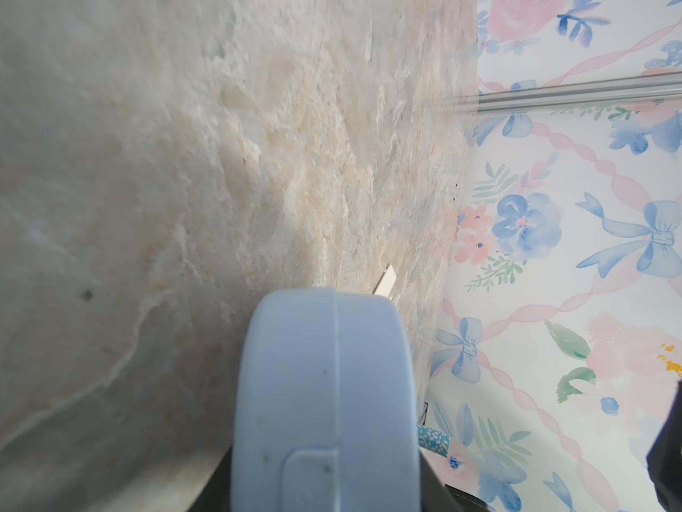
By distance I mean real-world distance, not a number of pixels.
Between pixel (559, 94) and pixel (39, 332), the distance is 934 mm.
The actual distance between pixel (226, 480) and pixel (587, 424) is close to 799 mm.
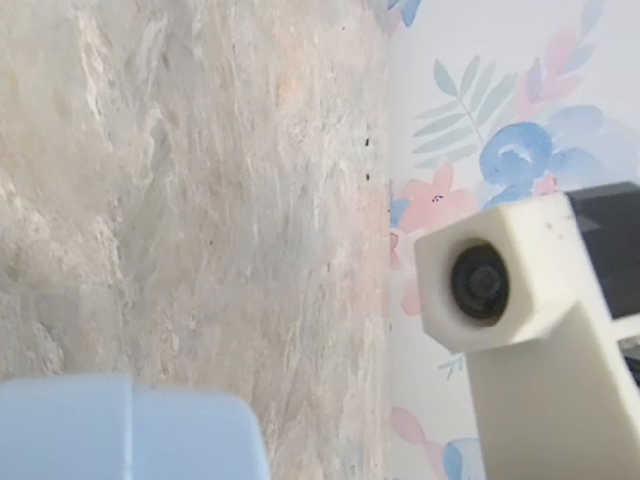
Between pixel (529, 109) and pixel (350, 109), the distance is 290 mm.
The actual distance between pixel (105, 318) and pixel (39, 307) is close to 30 mm.
